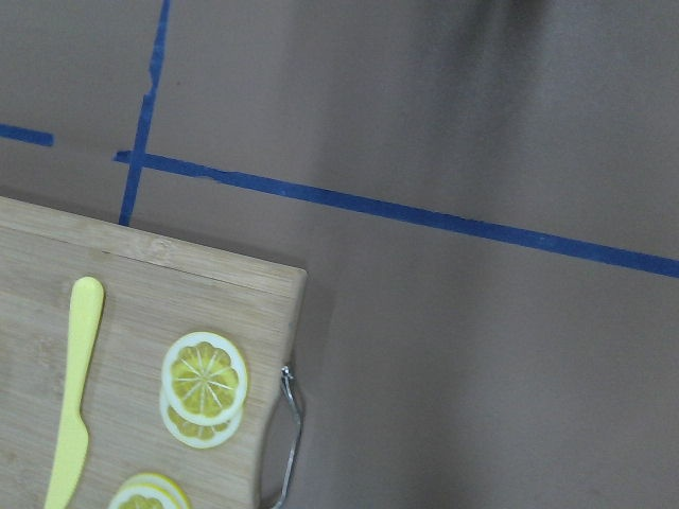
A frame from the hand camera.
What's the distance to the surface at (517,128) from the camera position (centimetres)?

approx. 29.9 cm

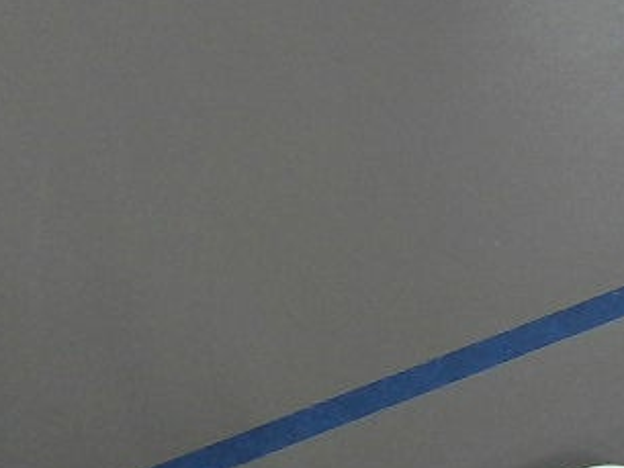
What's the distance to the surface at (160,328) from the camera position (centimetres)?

approx. 35.1 cm

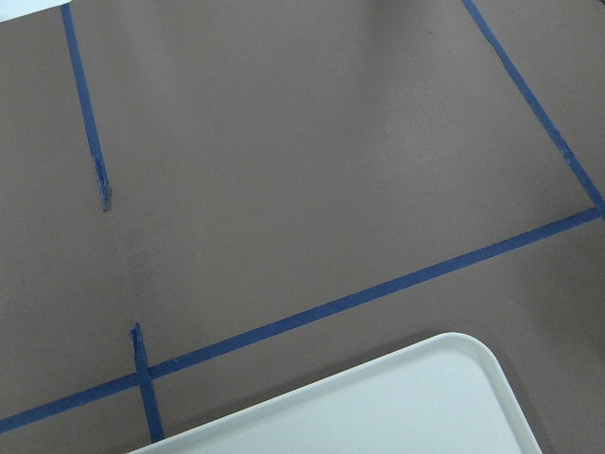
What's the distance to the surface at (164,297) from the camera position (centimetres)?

approx. 36.1 cm

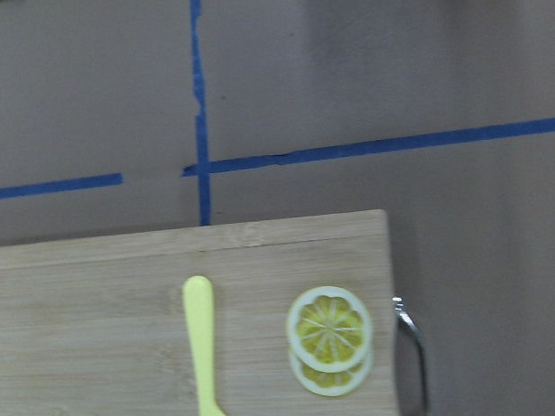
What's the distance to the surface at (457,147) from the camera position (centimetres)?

approx. 30.9 cm

